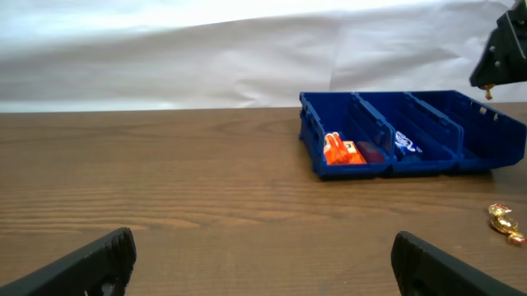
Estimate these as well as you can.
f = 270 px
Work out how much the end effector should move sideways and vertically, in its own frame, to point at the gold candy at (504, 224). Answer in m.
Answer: Right: 0.276m; down: 0.143m
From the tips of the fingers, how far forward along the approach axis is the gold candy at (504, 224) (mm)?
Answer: 183mm
